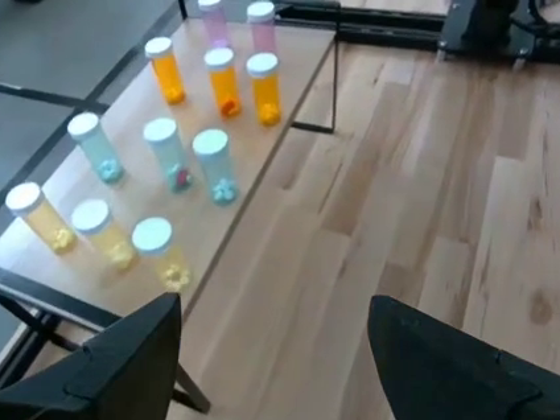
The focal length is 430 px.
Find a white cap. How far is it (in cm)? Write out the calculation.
Position in the image: (152, 231)
Endpoints: (132, 236), (172, 236)
Apparent span = 172 - 132 = 40 px
Actual span: about 2.7 cm
Distance from the camera = focal length * actual span / apparent span = 430 * 2.7 / 40 = 29.0 cm
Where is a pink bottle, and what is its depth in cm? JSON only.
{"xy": [219, 35], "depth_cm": 47.8}
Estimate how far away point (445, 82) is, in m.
0.620
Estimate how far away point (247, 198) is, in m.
0.367
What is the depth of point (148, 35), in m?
2.452
